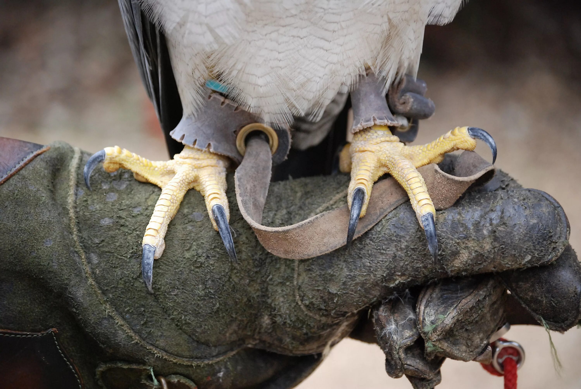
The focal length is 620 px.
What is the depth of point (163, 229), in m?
0.173
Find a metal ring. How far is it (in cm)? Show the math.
Position in the image: (256, 128)
Endpoints: (236, 138), (278, 135)
Span in the image = sqrt((278 - 236)^2 + (138 - 135)^2) = 42 px
True span: about 1.4 cm
Depth = focal length * true span / span in the image = 620 * 1.4 / 42 = 20.7 cm
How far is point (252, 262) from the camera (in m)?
0.180
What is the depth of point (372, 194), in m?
0.176
